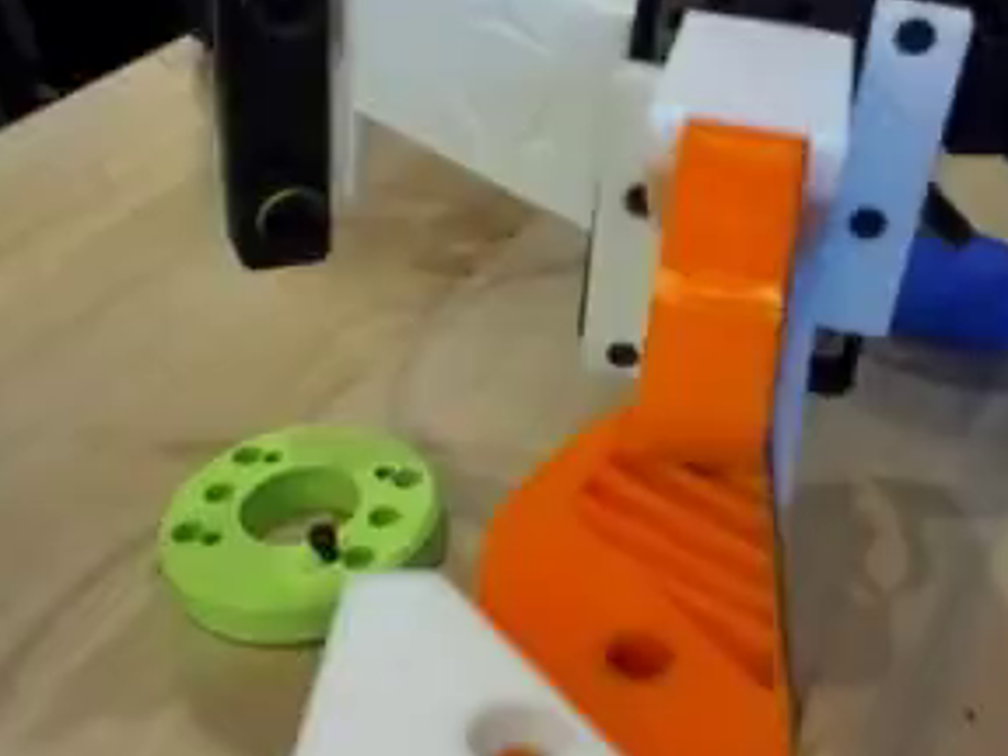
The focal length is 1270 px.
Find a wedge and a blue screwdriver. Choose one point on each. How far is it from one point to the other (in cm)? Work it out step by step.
Wedge: at (687, 579), depth ~ 16.5 cm
Blue screwdriver: at (978, 306), depth ~ 47.7 cm
Offset across the image ~ 12.9 cm
Depth offset = 47.7 - 16.5 = 31.2 cm
Total distance = sqrt(offset across the image**2 + depth offset**2) = sqrt(12.9**2 + 31.2**2) = 33.8 cm
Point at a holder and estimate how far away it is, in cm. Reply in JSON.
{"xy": [281, 586], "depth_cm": 37.8}
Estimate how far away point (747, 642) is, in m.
0.157
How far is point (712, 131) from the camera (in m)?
0.197
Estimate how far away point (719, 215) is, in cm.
19.0
